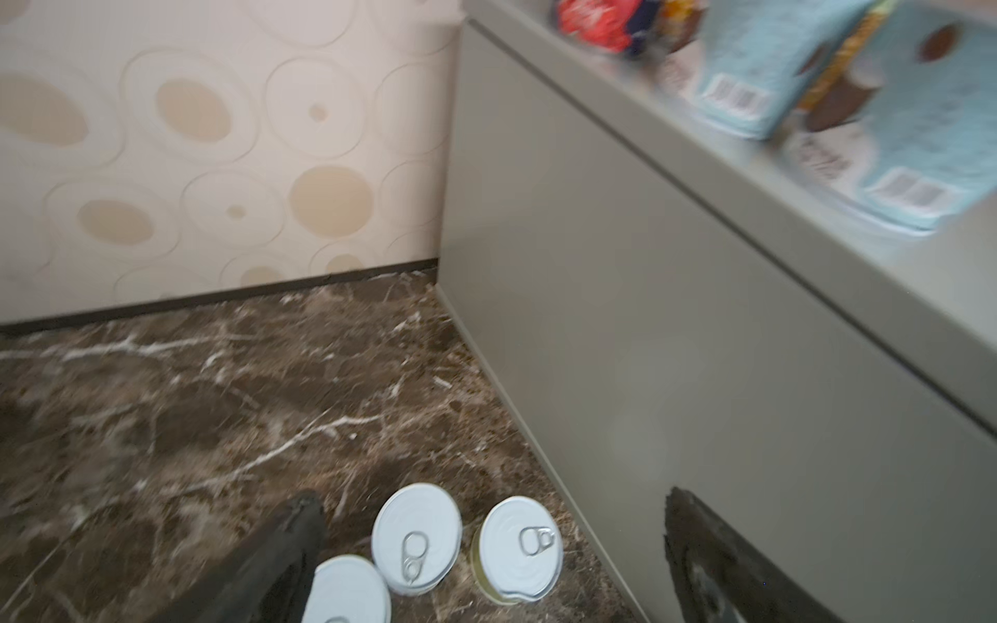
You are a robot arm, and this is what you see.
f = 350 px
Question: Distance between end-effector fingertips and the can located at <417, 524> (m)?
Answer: 0.254 metres

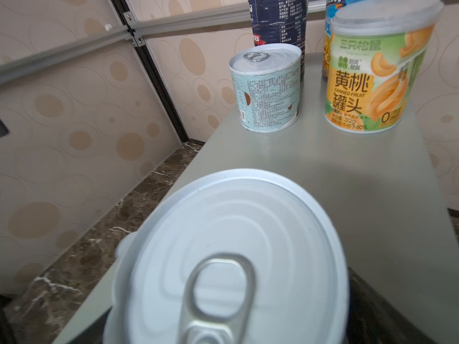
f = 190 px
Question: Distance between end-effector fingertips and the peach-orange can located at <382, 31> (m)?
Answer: 0.172 metres

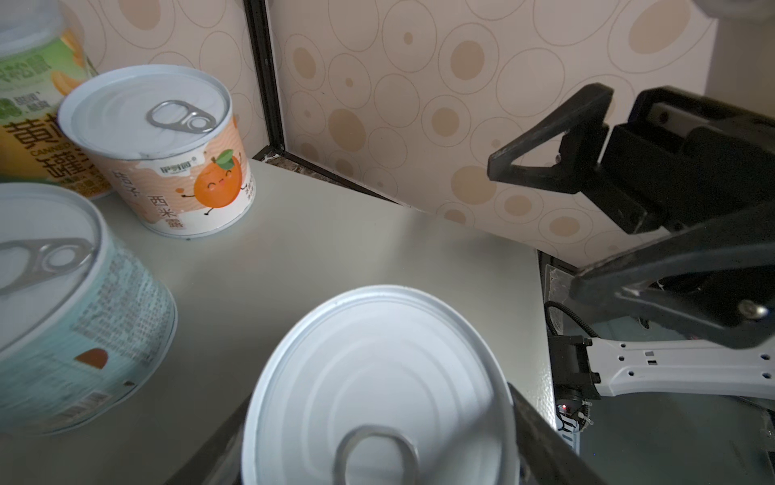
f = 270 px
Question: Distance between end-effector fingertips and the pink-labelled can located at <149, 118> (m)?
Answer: 0.167 metres

